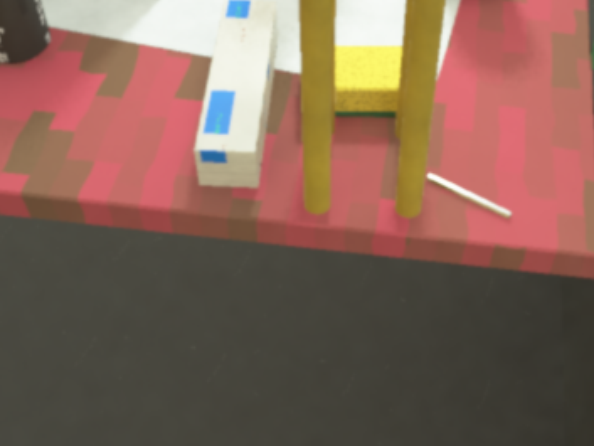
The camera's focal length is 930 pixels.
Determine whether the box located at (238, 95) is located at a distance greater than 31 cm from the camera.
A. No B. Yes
B. Yes
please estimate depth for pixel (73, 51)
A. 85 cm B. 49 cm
A. 85 cm
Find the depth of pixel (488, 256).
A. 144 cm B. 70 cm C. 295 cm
B. 70 cm
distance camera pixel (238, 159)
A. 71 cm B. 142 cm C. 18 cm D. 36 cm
A. 71 cm
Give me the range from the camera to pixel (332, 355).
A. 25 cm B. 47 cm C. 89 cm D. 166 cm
D. 166 cm
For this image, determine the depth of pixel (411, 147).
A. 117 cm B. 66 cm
B. 66 cm
